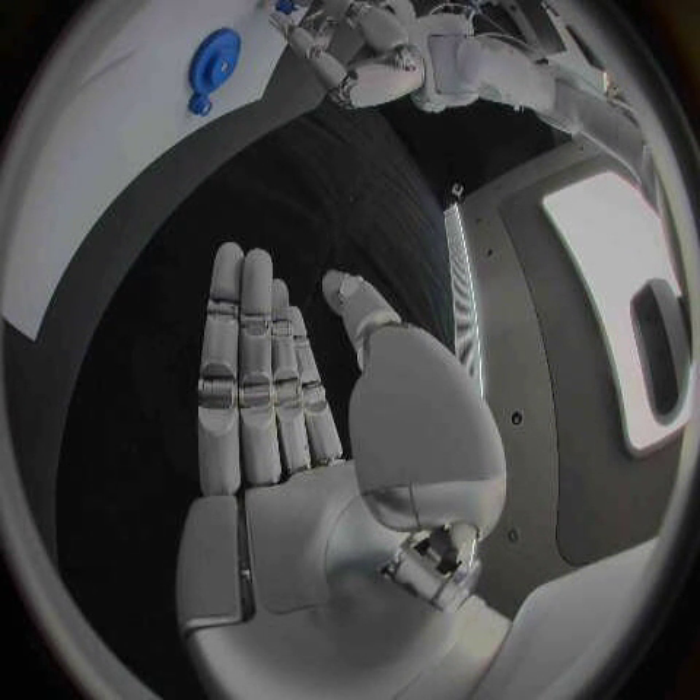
From the viewpoint of this photo, point 463,197 is 2.47 meters away.
Between point 476,295 and point 509,375, the nearer to the camera turns out to be point 509,375.
The depth offset of point 470,248 relative to point 518,378 is 0.85 meters.
In camera coordinates, point 498,347 has a depth of 1.50 meters.
